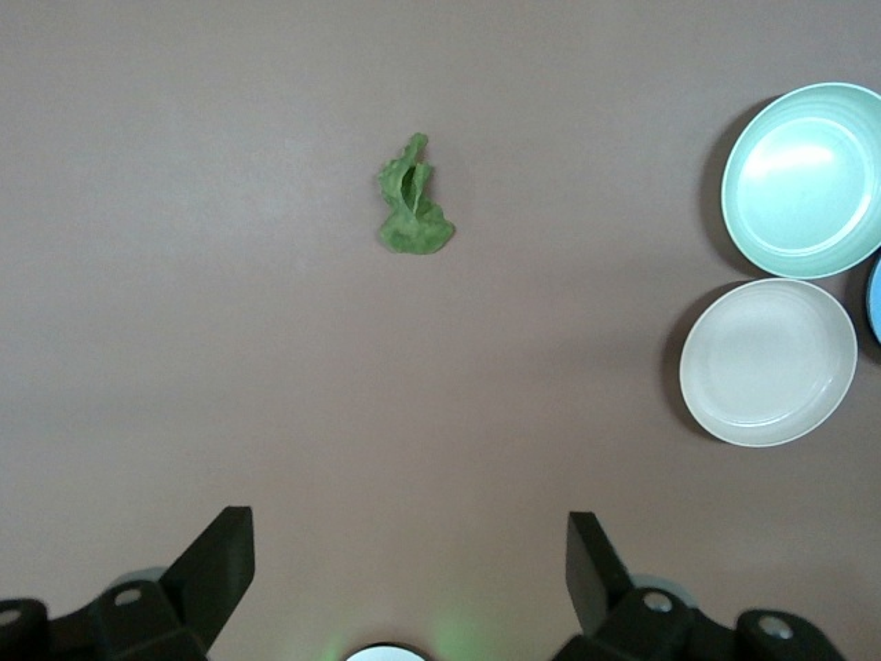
Q: Looking down the gripper's axis, how far ahead of the tips is the green lettuce? Give it in centimeters. Round it. Digits only.
A: 41
Q: What is the up/down distance the TCP must travel in the tool frame to align with the green lettuce? Give it in centimeters. Round it. Digits only. Count down as positive.
A: -14
